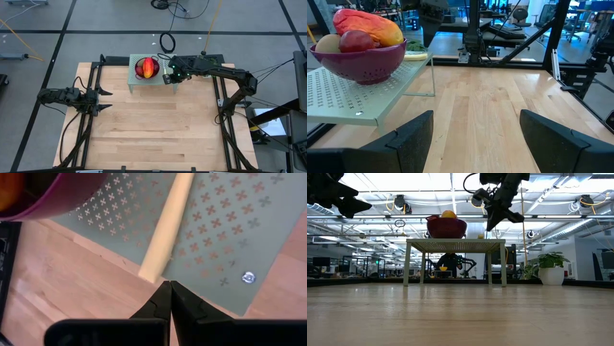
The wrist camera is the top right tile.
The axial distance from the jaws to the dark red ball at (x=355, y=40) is 13.1 cm.
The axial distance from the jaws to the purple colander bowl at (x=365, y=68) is 13.2 cm.
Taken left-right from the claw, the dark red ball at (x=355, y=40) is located 16.1 cm left.
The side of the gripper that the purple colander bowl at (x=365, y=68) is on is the left.
